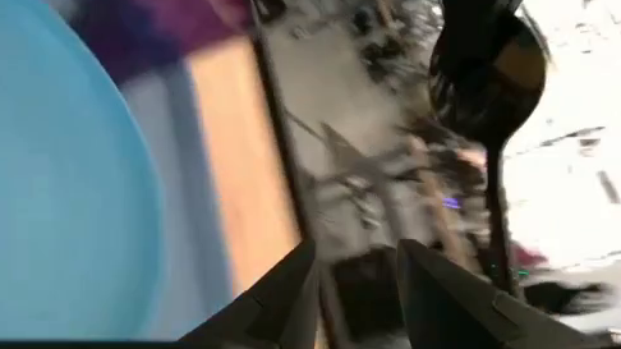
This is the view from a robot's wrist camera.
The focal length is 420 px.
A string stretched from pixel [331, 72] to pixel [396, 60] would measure 25.1 inches.
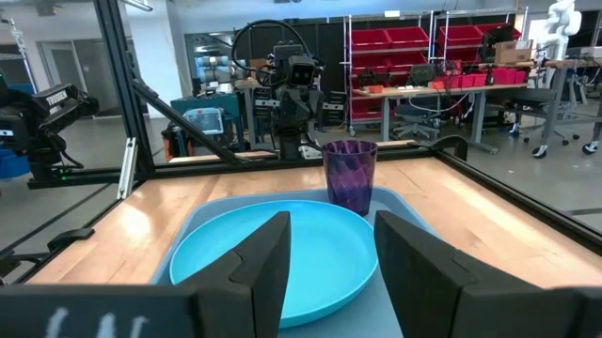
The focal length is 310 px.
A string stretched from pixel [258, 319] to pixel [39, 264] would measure 20.5 inches.
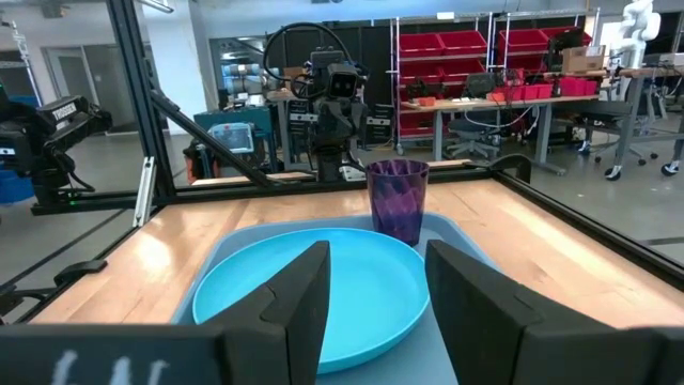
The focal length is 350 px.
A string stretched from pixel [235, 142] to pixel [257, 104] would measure 14.4 inches.
